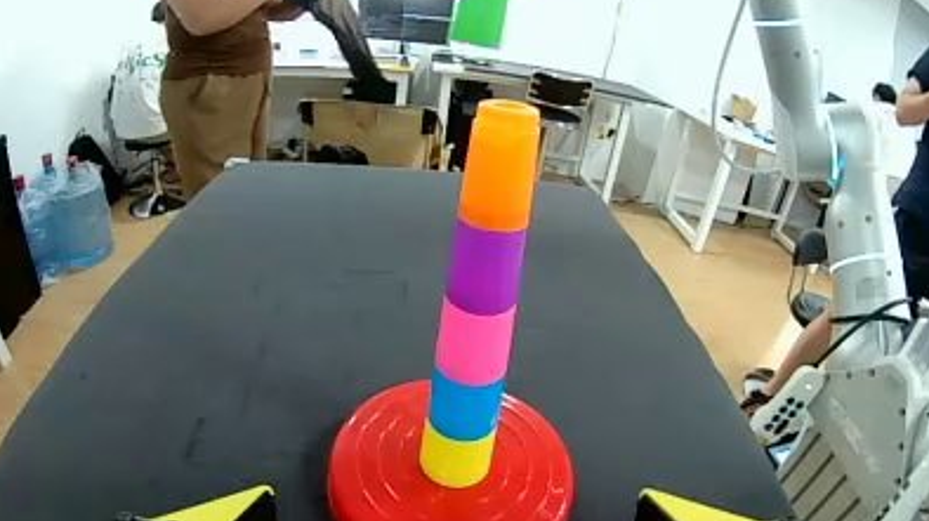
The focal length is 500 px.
> the orange cylinder seen at (508, 128), width
[centimeters] Round it.
3 cm
> What's the actual width across the purple cylinder seen at (486, 255)? [centimeters] Round it.
3 cm
> Between the purple cylinder seen at (486, 255) and the orange cylinder seen at (508, 128), what's the distance? [centimeters] Round it.
6 cm
